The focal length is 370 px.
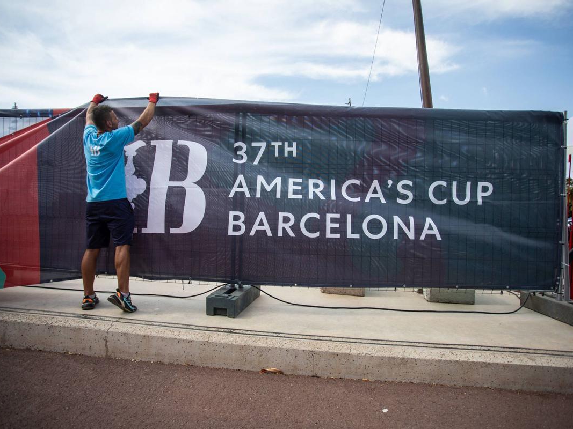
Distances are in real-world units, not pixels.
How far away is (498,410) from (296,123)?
9.20 feet

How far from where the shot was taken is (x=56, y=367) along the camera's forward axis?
2.82 m

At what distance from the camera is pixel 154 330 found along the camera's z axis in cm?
300

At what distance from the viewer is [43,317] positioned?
3.22 m

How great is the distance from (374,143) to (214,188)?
162 centimetres

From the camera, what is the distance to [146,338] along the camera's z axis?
2932mm

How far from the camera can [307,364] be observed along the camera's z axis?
2704 millimetres

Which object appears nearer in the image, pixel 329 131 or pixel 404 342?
pixel 404 342

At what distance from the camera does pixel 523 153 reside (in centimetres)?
353

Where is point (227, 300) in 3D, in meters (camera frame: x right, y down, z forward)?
(-0.52, 0.76, 3.35)

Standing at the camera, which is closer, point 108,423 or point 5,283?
point 108,423

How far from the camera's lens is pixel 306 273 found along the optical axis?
11.8 feet

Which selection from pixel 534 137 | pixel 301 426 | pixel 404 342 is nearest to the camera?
pixel 301 426

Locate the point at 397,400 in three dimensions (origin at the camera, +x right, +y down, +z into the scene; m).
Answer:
(0.71, 1.19, 2.37)

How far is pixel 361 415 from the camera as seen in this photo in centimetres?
221

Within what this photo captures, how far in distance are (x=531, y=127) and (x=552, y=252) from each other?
121cm

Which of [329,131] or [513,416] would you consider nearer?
[513,416]

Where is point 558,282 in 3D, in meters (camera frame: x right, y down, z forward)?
(2.60, 0.65, 3.50)

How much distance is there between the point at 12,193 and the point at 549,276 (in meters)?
5.43

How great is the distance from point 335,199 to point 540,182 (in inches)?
77.3

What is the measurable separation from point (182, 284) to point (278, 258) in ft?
4.14

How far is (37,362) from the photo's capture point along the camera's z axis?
2906 mm

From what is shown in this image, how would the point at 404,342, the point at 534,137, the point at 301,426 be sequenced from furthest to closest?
the point at 534,137, the point at 404,342, the point at 301,426
